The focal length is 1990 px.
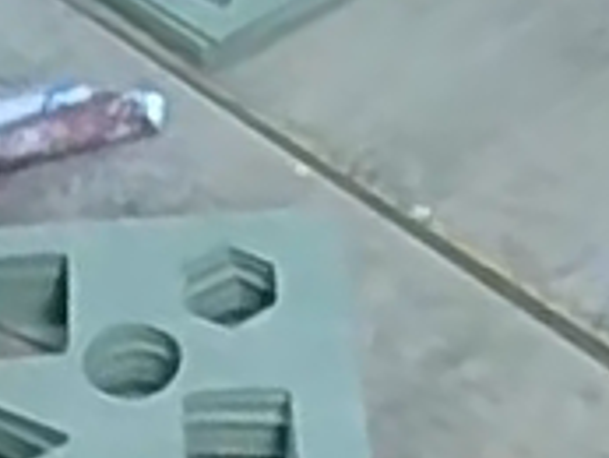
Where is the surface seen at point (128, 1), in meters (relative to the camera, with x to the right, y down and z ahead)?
(-0.070, -0.091, 0.792)

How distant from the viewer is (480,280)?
0.686m

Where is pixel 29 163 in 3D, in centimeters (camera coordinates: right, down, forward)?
(-9.9, -2.3, 71.8)

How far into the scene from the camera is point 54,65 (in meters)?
0.770

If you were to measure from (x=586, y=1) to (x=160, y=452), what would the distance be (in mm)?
309

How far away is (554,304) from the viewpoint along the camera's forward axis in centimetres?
67.8

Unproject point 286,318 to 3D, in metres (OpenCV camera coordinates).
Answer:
(-0.006, 0.028, 0.627)

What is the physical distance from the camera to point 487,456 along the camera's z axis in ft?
2.088

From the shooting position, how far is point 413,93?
75.8 cm

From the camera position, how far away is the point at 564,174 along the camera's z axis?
727 mm

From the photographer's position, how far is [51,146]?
72.0 cm

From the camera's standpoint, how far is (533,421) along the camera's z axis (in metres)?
0.647

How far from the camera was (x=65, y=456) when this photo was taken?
23.22 inches
